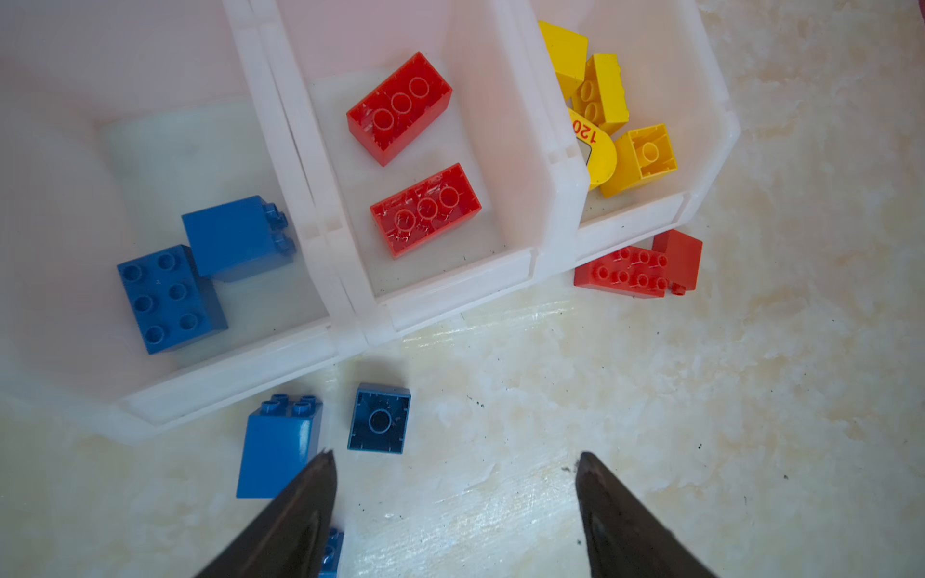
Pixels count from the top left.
In this image, the closer of the six-stud blue brick at (171, 298) and the bins at (450, 291) to the gripper's fingertips is the bins.
The tall blue block at (235, 235) is out of line with the gripper, and to fix that it must be moved in the image to the right.
